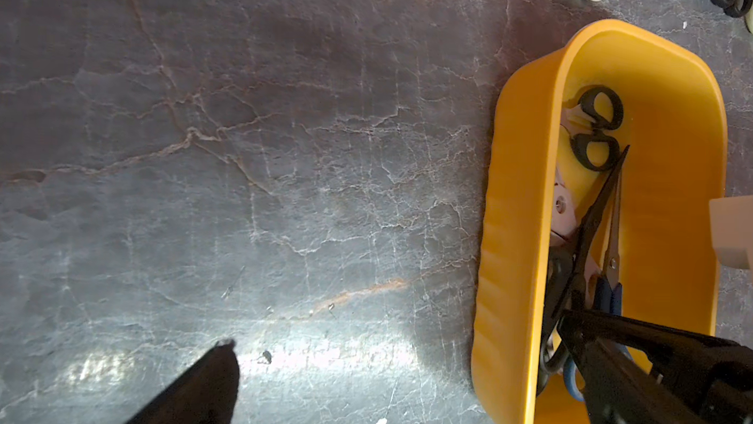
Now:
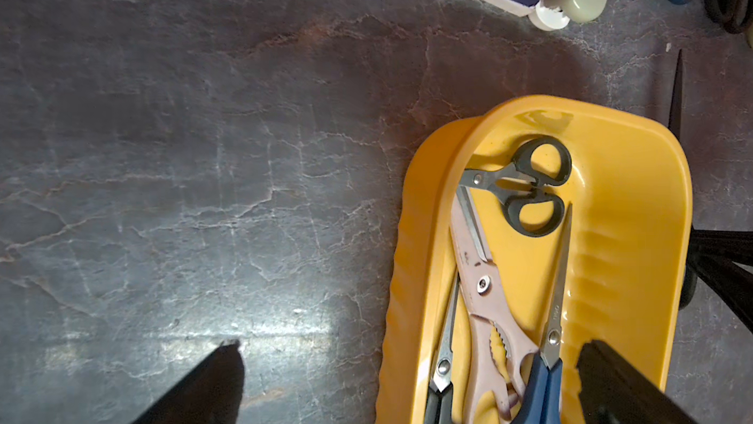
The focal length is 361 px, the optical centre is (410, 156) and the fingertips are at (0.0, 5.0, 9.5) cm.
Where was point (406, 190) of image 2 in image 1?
[496, 118]
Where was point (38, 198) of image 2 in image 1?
[240, 92]
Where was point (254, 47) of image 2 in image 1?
out of view
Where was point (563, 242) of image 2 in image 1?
[617, 180]
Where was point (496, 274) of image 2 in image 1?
[568, 197]
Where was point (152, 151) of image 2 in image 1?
[317, 65]
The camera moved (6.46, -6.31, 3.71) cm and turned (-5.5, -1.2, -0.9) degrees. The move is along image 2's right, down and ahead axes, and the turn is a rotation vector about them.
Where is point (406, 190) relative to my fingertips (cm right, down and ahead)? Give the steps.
In image 1: (496, 118)
Lens distortion: small
With the camera's turn undone = (496, 118) rotated by (5.5, 1.2, 0.9) degrees = (506, 84)
Shift in y = 84 - 190 = -106 px
Pixels from centre = 84 - 156 = -72 px
Depth = (focal length * move down - pixels from centre * move ahead) / shift = (361 * (-6.31) - (-72) * 3.71) / (-106) = (-2277.91 - (-267.12)) / (-106) = -2010.79 / (-106) = 19.0 cm
Right of the camera = (x - centre x) * depth / focal length = (406 - 410) * 19.0 / 361 = -0.2 cm
Down from the camera = (y - centre y) * depth / focal length = (190 - 156) * 19.0 / 361 = 1.8 cm
Offset = (right, down, depth) - fingertips = (-0.2, 1.8, 19.0) - (0.0, 5.0, 9.5) = (-0.2, -3.2, 9.5) cm
Between the fingers? no
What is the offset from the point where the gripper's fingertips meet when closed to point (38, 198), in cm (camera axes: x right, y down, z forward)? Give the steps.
In image 1: (240, 92)
Lens distortion: small
With the camera's turn undone = (240, 92) rotated by (5.5, 1.2, 0.9) degrees = (247, 54)
Shift in x = 247 - 38 = 209 px
Pixels from centre = 247 - 410 = -163 px
Depth = (focal length * move right - pixels from centre * move ahead) / shift = (361 * 6.46 - (-163) * 3.71) / 209 = (2332.06 - (-604.73)) / 209 = 2936.79 / 209 = 14.1 cm
Right of the camera ≈ -14.6 cm
Down from the camera ≈ 1.5 cm
Offset = (right, down, depth) - fingertips = (-14.6, 1.5, 14.1) - (0.0, 5.0, 9.5) = (-14.6, -3.5, 4.6) cm
Between the fingers? no
